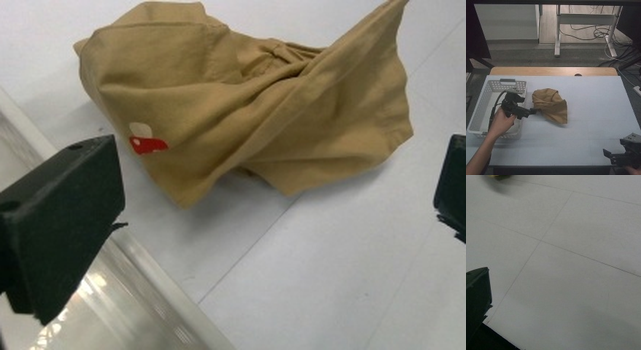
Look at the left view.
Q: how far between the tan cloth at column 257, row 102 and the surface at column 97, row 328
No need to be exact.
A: 14 cm
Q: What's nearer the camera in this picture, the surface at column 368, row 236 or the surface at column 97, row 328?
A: the surface at column 97, row 328
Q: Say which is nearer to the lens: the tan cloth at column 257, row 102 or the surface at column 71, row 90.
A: the tan cloth at column 257, row 102
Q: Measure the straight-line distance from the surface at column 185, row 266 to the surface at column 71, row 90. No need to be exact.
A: 15 cm
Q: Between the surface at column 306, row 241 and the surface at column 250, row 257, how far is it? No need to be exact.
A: 4 cm
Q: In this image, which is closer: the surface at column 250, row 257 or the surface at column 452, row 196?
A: the surface at column 452, row 196
